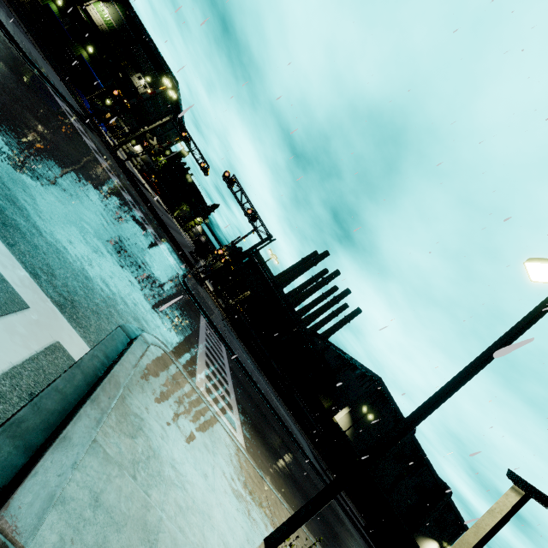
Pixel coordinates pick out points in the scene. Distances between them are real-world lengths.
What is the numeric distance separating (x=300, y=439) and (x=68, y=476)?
26284mm

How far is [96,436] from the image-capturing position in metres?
3.12

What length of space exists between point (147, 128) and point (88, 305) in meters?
36.4

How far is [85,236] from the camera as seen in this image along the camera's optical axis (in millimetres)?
7414

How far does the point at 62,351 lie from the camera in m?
3.88

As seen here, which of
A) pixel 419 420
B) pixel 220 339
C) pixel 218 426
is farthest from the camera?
pixel 220 339

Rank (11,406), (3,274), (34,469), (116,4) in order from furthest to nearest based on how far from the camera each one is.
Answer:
(116,4) > (3,274) > (11,406) > (34,469)

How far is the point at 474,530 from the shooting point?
6383 mm

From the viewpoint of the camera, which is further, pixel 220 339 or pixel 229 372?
pixel 220 339

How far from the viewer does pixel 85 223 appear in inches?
319

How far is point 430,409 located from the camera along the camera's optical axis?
19.5 feet

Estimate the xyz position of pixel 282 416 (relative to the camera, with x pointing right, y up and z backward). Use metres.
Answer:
(0.75, -11.86, -22.80)

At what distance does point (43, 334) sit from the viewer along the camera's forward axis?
374 centimetres

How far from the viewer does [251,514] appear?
5613mm

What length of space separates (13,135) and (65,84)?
25.4 metres

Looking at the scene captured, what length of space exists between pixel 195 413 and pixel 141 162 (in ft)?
209

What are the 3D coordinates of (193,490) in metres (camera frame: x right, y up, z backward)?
(-1.25, -3.33, -4.22)

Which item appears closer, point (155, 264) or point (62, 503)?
point (62, 503)

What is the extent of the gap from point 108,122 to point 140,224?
3633 centimetres

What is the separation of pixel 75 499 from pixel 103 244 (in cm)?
748

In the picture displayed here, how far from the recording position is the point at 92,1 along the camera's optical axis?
4509 centimetres

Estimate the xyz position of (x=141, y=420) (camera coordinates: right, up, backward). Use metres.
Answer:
(-1.98, -2.20, -4.10)

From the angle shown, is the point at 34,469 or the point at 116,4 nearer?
the point at 34,469
